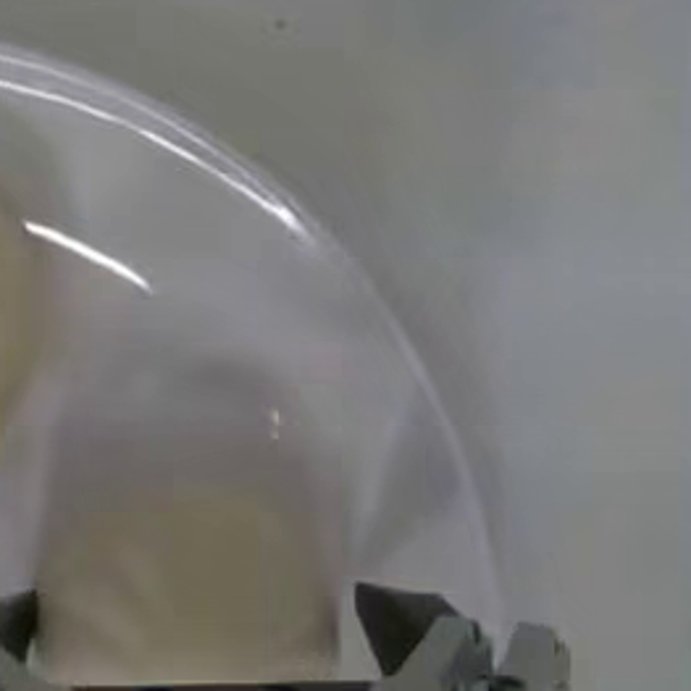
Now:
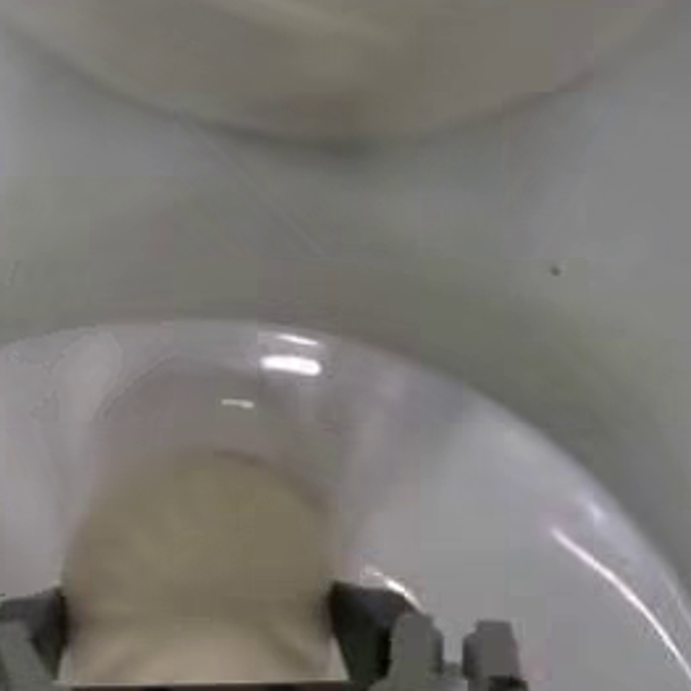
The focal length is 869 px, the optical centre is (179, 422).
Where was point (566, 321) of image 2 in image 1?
[296, 71]
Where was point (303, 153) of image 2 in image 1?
out of view
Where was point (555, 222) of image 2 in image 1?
out of view
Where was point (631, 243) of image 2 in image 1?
out of view
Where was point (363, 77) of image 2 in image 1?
out of view
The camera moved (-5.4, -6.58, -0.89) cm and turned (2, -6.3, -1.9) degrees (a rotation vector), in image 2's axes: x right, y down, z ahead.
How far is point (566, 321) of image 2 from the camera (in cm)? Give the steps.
Match in image 1: (296, 71)
Lens distortion: small
Corrected for the turn = (296, 71) rotated by (-2, 6.3, 1.9) degrees = (404, 104)
Disparity in y = 104 - 321 = -217 px
Pixels from centre = 104 - 422 = -318 px
Depth = (focal length · move down - pixels from centre · move ahead) / disparity = (869 · (-6.58) - (-318) · (-0.89)) / (-217) = (-5718.02 - 283.02) / (-217) = -6001.04 / (-217) = 27.7 cm
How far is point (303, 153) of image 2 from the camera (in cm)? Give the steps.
Match in image 1: out of view, so can't triangulate
Estimated depth ≈ 28.0 cm
